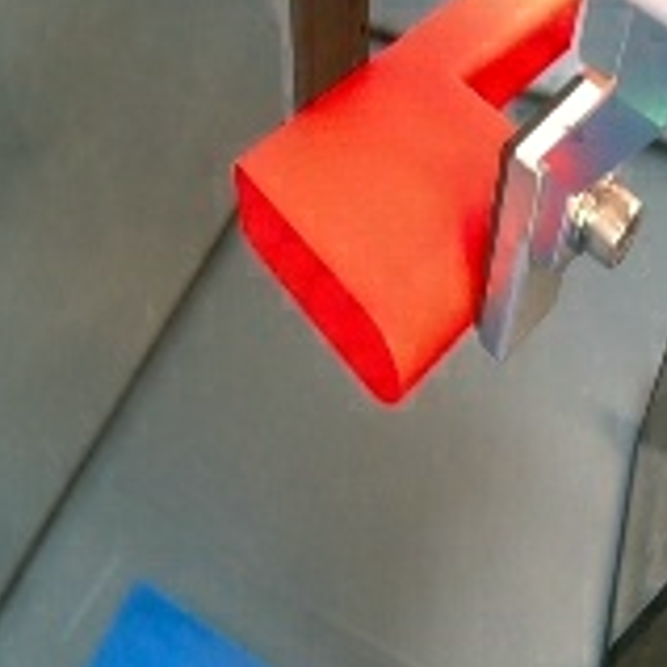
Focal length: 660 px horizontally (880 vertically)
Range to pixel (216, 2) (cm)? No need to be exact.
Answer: 33 cm
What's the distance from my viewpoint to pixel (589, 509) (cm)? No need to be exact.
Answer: 26 cm
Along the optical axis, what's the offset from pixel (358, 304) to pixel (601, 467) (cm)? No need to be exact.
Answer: 14 cm
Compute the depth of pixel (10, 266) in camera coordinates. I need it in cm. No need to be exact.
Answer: 25 cm
